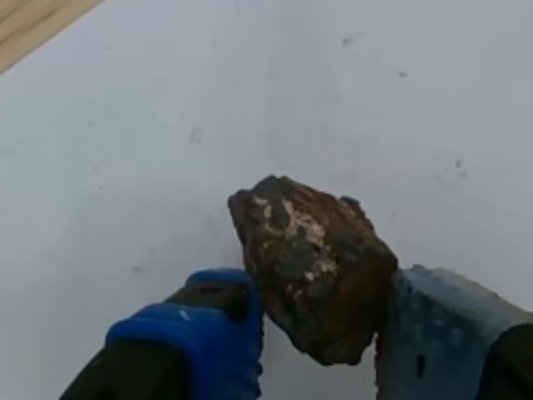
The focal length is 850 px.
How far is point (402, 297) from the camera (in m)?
0.134
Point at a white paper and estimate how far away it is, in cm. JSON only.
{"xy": [366, 37], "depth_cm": 12.7}
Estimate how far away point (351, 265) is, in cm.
13.4
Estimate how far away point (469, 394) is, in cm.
11.6
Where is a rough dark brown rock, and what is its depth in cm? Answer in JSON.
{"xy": [319, 263], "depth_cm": 13.3}
